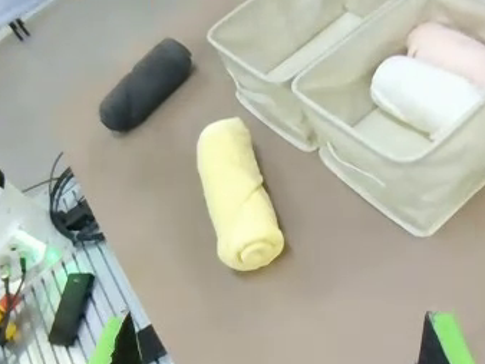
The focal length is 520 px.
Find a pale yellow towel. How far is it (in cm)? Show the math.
Pixel: (250, 241)
Opposite edges: (207, 204), (263, 186)
Apparent size = √((263 - 207)² + (204 - 186)²) = 59 px
Actual size ≈ 7.8 cm
Distance from the camera = focal length · actual size / apparent size = 520 · 7.8 / 59 = 68.7 cm
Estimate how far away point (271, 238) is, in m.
0.63
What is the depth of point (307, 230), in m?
0.69
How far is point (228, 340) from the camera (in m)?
0.63
